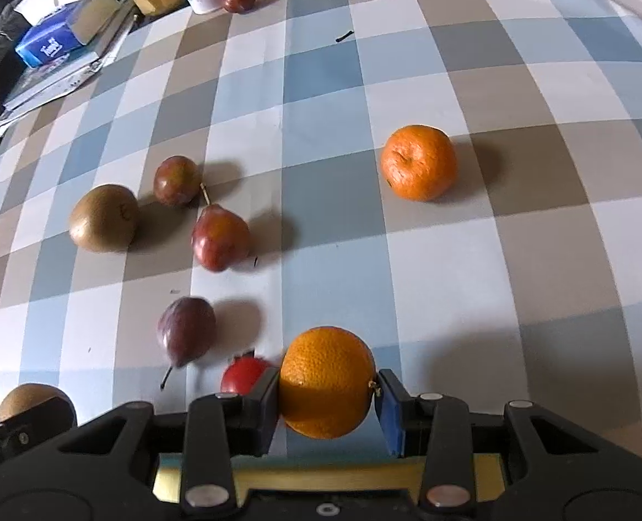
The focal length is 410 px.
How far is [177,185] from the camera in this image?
0.871 ft

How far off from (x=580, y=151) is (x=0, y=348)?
510mm

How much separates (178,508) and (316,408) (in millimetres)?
73

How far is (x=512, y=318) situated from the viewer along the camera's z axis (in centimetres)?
19.7

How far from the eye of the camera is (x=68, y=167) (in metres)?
0.37

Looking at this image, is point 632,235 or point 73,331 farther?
point 73,331

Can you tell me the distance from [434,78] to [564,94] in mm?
98

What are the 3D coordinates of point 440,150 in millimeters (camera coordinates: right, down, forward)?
(64, -60, 210)

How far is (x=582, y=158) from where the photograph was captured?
219mm

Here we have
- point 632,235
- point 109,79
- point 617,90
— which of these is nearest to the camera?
point 632,235

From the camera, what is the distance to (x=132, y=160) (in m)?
0.34

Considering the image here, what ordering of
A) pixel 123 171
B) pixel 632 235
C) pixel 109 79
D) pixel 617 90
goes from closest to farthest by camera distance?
pixel 632 235
pixel 617 90
pixel 123 171
pixel 109 79

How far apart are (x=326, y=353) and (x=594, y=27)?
36.2cm

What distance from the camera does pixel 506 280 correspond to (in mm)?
206

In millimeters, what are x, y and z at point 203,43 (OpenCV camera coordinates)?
(-127, -234, 386)

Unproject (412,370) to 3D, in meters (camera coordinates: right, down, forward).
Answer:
(0.047, 0.056, 0.202)

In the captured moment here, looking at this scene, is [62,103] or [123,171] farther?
[62,103]

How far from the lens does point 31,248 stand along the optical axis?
1.111ft

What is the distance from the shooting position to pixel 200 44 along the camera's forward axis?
0.39 metres

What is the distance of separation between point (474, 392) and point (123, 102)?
0.42 meters

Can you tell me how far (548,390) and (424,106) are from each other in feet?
0.66

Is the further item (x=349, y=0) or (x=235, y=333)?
(x=349, y=0)

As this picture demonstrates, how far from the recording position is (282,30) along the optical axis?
1.156ft
